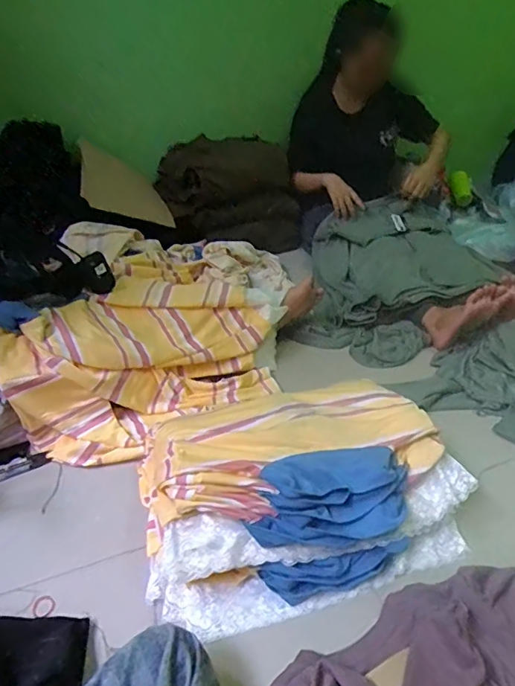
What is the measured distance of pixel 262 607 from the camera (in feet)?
2.134

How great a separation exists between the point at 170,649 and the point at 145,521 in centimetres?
27.0

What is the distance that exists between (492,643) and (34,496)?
0.681 m

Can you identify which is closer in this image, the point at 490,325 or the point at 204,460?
the point at 204,460

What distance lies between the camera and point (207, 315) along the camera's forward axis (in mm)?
1065

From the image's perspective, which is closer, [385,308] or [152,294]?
[152,294]

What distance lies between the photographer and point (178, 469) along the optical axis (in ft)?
2.073

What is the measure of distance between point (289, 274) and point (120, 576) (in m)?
1.046

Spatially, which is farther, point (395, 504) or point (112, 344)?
point (112, 344)

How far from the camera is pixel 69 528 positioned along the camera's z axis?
74.6 centimetres

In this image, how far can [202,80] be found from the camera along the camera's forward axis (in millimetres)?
1348

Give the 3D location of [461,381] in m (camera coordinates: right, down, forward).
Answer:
(0.439, 0.082, 1.065)

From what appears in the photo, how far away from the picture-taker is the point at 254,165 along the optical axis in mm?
1500

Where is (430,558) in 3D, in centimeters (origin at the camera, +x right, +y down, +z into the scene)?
(25.0, 31.1, 71.4)

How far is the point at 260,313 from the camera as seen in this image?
1.101m

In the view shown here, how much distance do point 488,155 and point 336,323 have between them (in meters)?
1.451

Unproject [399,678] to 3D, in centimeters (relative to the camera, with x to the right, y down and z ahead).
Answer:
(16.0, 37.8, 55.7)

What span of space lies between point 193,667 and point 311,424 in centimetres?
34.5

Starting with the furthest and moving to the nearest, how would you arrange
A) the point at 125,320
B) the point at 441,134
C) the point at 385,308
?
the point at 441,134
the point at 385,308
the point at 125,320

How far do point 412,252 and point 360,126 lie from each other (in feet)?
2.371

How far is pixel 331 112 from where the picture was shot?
176.6cm

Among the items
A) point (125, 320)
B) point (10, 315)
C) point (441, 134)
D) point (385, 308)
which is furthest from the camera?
point (441, 134)

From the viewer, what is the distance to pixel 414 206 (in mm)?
1597
